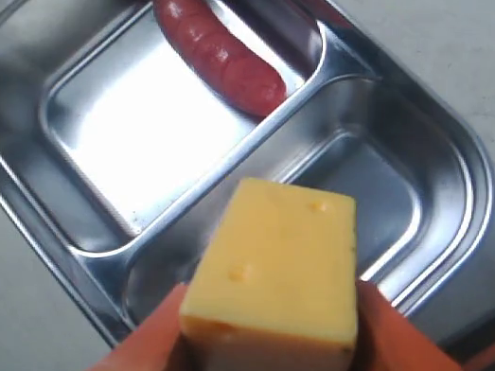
Q1. What's the approach distance from the fingertips to the sausage? Answer in inches. Format: JSON
A1. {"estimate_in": 5.1}

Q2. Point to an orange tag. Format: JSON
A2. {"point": null}

